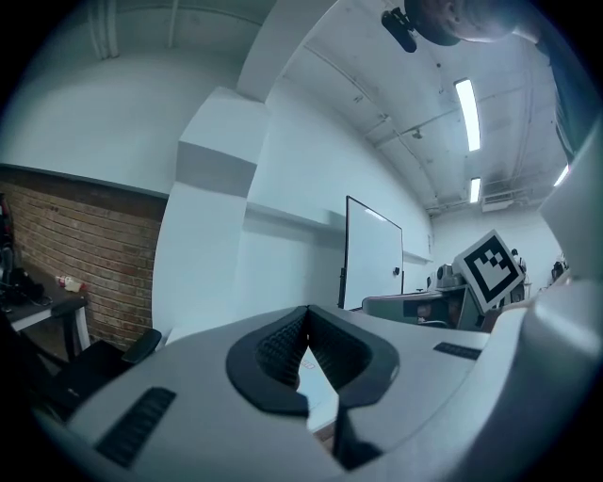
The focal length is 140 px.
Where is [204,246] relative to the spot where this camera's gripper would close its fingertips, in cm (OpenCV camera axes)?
(-48.7, -2.0, 50.6)

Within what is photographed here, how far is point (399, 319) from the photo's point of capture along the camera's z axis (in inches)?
4.88

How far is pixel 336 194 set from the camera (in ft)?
3.986

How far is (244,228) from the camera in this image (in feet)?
2.951

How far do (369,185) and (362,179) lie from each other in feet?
0.512

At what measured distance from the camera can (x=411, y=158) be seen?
1.955 metres

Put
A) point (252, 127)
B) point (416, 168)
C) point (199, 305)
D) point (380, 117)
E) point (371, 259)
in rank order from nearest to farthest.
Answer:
point (199, 305), point (252, 127), point (371, 259), point (380, 117), point (416, 168)

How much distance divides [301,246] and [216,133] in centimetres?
92.8

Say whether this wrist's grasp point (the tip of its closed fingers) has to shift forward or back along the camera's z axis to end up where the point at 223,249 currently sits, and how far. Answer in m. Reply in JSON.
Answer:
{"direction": "forward", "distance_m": 0.554}

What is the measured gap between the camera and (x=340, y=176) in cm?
128.4

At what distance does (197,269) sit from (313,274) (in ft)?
2.779

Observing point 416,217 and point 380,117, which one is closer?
point 380,117

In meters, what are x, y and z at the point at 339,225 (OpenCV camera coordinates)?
(0.314, -0.118, 1.176)

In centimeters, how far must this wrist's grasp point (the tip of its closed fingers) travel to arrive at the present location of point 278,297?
96.3

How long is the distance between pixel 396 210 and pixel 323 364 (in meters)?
2.470

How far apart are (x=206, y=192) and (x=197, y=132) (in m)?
0.307

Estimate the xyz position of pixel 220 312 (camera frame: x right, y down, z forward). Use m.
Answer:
(-0.417, 0.369, 0.612)

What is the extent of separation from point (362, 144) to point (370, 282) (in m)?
1.798

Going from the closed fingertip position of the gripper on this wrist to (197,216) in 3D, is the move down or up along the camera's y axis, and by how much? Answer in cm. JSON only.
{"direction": "up", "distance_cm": 16.4}

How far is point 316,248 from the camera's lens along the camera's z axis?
1.208 metres

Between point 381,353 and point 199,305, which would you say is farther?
point 199,305

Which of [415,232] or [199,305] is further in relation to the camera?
[415,232]

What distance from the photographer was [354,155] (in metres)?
1.499

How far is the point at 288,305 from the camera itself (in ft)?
3.334

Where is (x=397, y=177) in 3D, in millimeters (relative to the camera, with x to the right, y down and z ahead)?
(1781, -1170, 2264)

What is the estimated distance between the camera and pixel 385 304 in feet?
0.464

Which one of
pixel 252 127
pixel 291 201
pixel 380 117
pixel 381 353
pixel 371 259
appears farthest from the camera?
pixel 380 117
